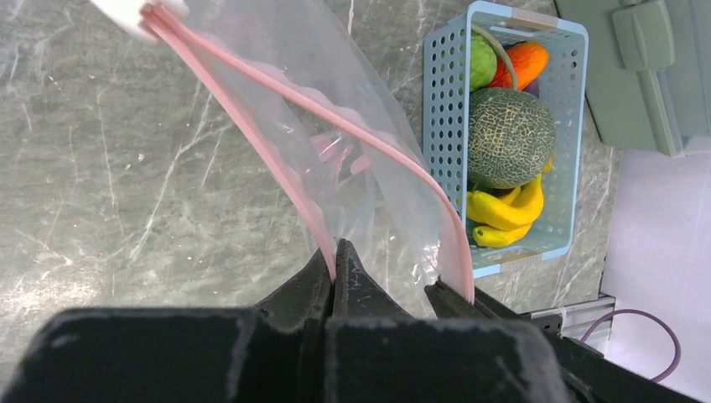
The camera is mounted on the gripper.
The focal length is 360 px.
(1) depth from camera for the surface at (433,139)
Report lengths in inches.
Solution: 17.0 inches
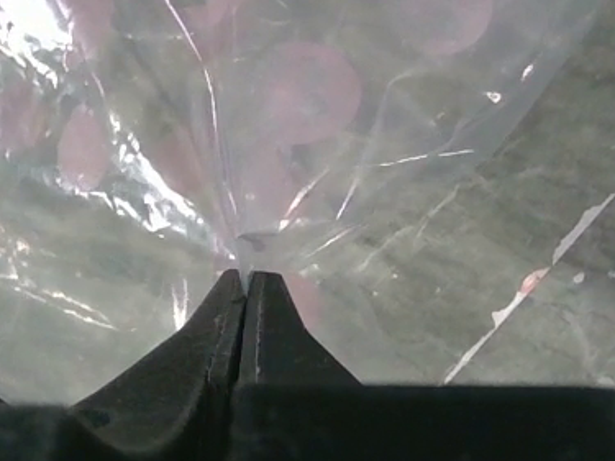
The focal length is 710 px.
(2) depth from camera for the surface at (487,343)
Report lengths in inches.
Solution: 8.5 inches
